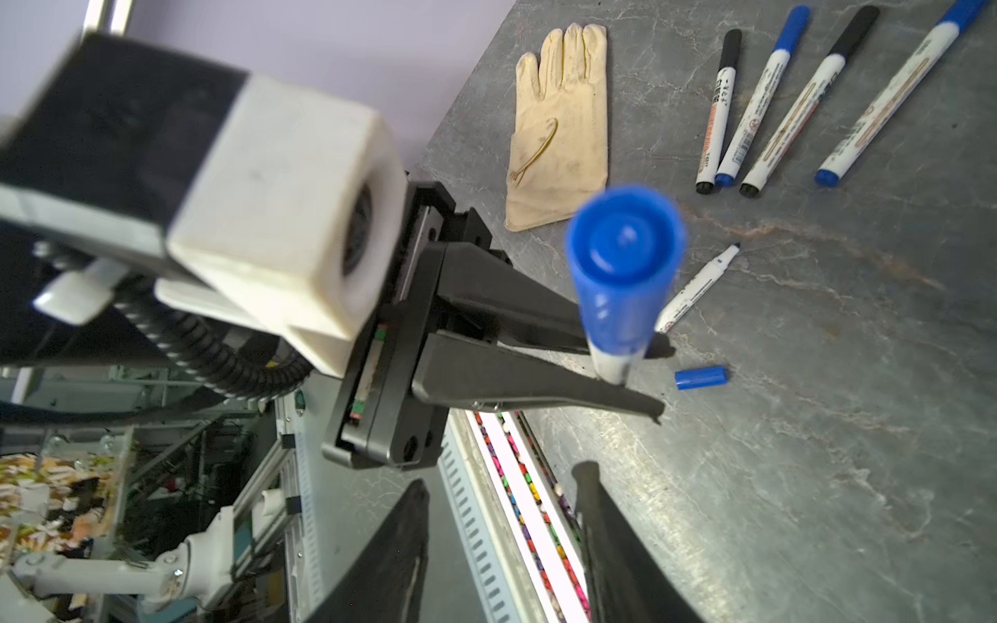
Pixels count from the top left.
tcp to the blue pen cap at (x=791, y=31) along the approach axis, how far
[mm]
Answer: Roughly 272 millimetres.
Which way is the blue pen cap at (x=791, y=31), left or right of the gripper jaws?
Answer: It's right for the blue pen cap at (x=791, y=31).
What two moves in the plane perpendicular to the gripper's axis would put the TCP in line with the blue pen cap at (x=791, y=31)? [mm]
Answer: The in-plane displacement from the gripper axis to the blue pen cap at (x=791, y=31) amounts to 230 millimetres right and 141 millimetres up.
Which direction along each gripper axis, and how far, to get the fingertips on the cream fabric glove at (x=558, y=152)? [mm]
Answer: It's 69 millimetres right, 48 millimetres up and 379 millimetres forward in the gripper's frame.
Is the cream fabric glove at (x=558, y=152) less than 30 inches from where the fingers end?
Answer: Yes.
